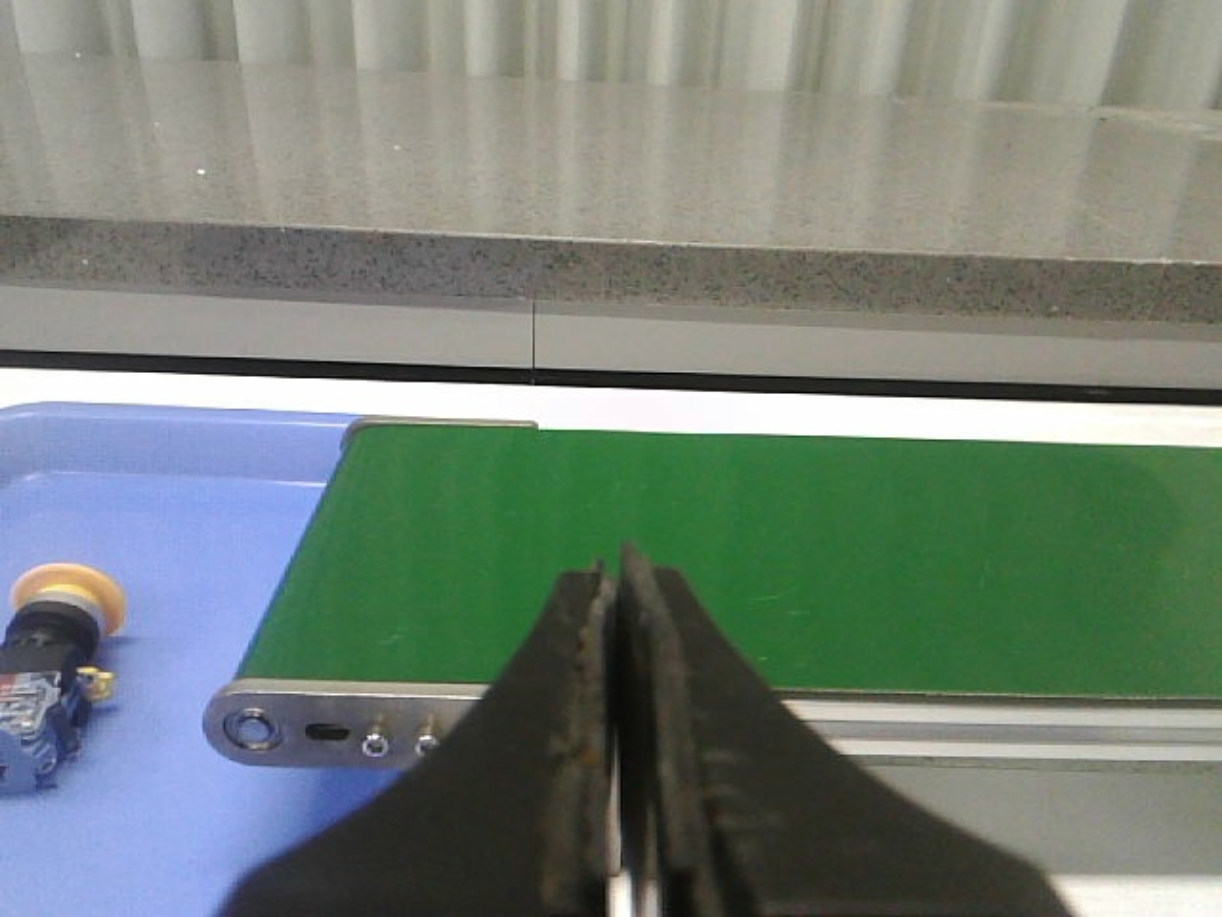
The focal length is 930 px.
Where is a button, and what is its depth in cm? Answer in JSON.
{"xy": [46, 656], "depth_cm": 31.7}
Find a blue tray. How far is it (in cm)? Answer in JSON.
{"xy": [172, 518], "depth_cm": 44.6}
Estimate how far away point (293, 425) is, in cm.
46.8
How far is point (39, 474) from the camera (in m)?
0.472
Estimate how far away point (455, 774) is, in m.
0.071
